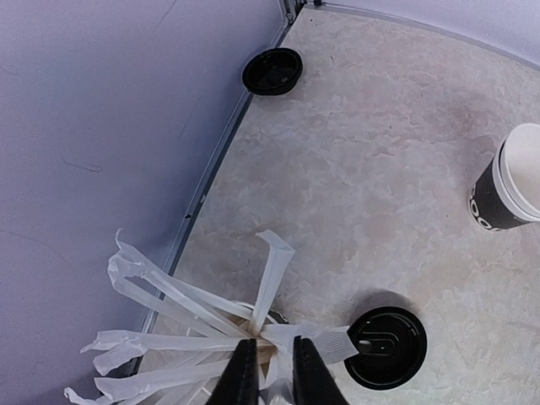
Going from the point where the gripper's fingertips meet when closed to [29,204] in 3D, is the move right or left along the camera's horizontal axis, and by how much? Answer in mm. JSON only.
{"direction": "left", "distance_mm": 211}

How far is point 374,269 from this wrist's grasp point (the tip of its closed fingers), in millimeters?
244

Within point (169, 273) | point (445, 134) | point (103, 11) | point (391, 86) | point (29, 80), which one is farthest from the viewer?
point (169, 273)

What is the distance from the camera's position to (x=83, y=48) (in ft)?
0.66

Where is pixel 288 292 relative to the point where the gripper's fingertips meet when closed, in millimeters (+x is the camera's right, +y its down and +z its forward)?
(18, 49, 231)

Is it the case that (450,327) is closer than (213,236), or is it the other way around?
(450,327)

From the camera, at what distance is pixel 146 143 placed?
1.040 feet

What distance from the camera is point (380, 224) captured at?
323mm

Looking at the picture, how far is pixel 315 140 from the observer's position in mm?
372

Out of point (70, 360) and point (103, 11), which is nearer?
point (103, 11)

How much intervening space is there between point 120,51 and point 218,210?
0.728 ft

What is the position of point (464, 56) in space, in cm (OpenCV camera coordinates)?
(30.3, -22.8, 35.8)

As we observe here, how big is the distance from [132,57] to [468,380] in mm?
503

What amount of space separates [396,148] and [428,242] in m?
0.12

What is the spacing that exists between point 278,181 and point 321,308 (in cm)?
15.9

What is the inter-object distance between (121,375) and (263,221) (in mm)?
309

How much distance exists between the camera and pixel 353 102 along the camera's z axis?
377 millimetres

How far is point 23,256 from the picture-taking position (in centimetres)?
20.2

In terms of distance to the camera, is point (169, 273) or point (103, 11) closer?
point (103, 11)

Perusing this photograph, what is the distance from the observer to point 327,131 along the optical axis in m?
0.37

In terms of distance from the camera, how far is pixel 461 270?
28.4 centimetres

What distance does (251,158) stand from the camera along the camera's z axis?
0.39m

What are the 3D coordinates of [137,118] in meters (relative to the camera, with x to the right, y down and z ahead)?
(-0.144, -0.092, 0.293)

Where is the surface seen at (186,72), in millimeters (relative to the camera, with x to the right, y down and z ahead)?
(-104, -161, 336)

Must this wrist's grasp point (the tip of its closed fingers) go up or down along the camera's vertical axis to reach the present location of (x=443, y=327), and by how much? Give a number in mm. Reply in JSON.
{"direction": "down", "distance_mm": 87}

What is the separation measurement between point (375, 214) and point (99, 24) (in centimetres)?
34.7

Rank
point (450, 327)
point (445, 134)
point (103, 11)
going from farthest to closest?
point (445, 134)
point (450, 327)
point (103, 11)
